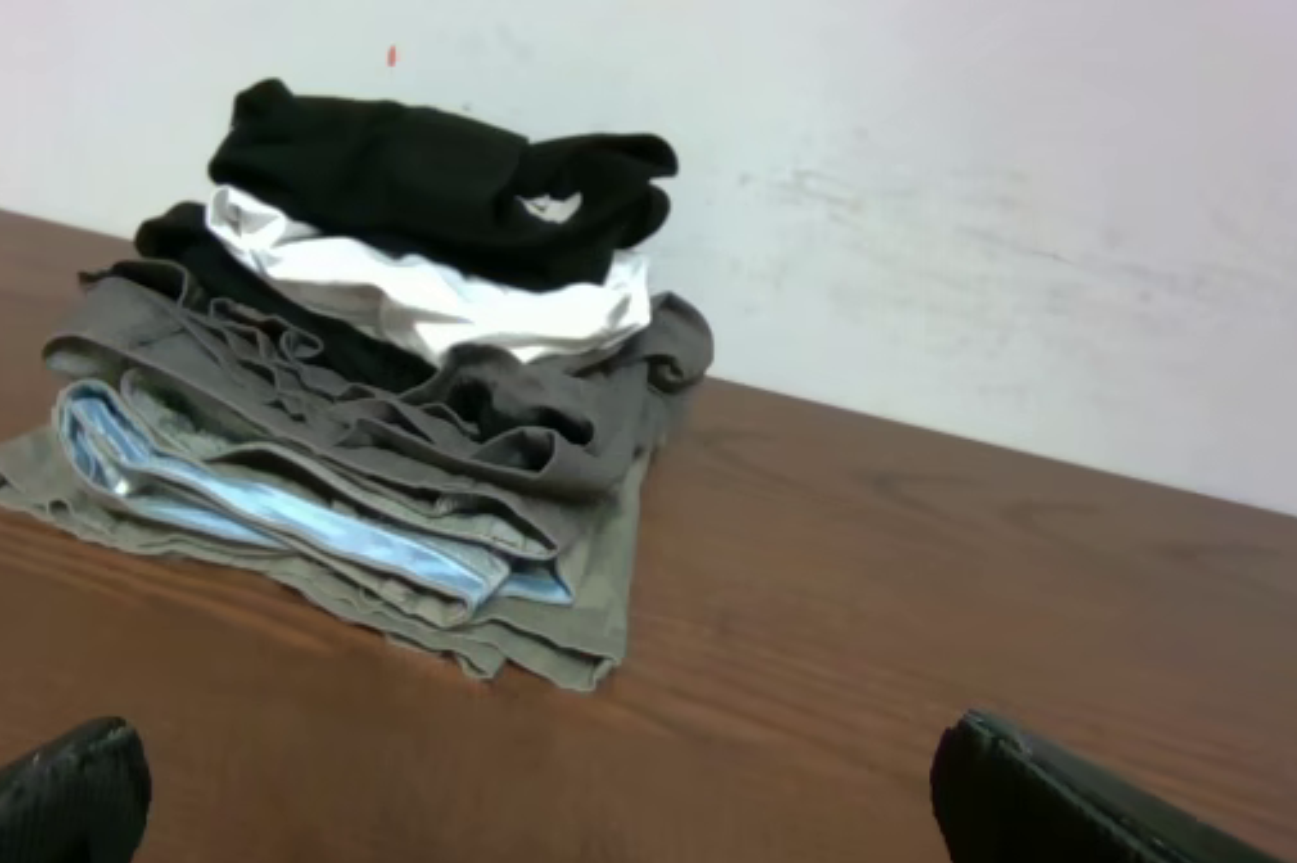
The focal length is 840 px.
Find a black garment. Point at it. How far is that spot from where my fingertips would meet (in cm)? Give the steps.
Where the fingertips would meet: at (537, 759), depth ≈ 9.5 cm
Black garment: at (399, 175), depth ≈ 38.9 cm
Ahead = object depth − fingertip depth = 38.9 − 9.5 = 29.4 cm
Right of the fingertips ≈ -6.7 cm
Down from the fingertips ≈ -16.8 cm
Distance = √(ahead² + right² + down²) = √(29.4² + (-6.7)² + (-16.8)²) = 34.5 cm
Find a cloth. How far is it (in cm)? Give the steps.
Pixel: (422, 306)
Edge pixels: (237, 260), (643, 326)
Size in the image = √((643 − 237)² + (326 − 260)²) = 411 px
True size ≈ 19.5 cm
Depth = focal length × true size ÷ size in the image = 840 × 19.5 ÷ 411 = 39.9 cm
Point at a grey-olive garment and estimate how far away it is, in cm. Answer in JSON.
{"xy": [558, 640], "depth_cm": 32.5}
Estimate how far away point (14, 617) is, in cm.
30.7
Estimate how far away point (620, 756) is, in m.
0.308
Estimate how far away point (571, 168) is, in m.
0.442
